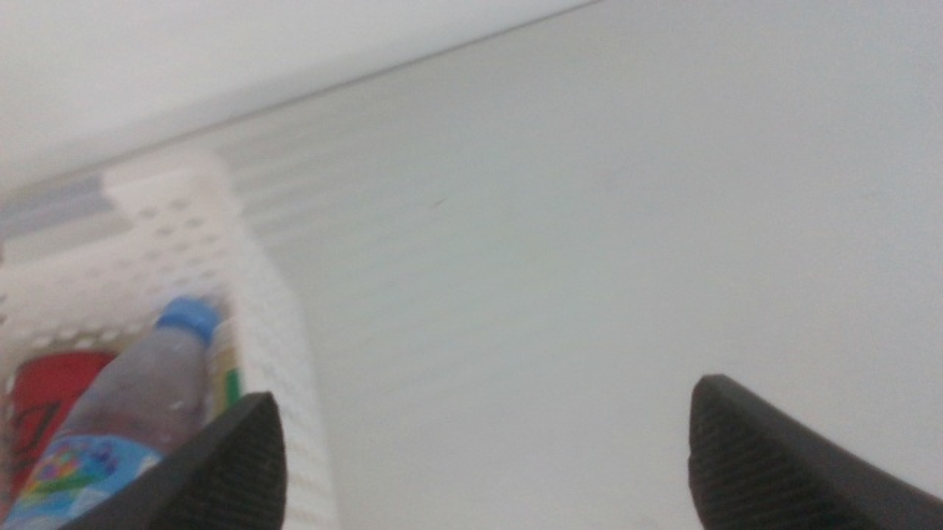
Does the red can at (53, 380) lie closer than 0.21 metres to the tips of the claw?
no

